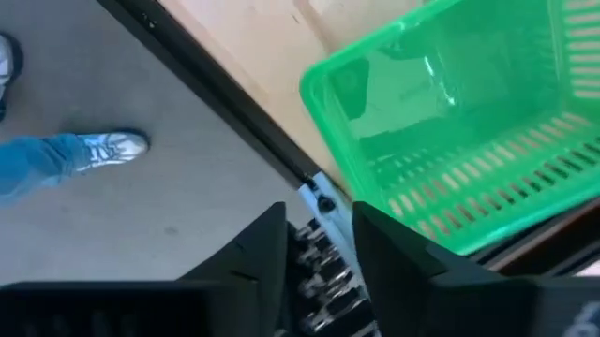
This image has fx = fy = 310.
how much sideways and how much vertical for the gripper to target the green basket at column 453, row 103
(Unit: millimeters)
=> right 83, then up 28
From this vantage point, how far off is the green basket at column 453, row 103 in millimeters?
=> 184
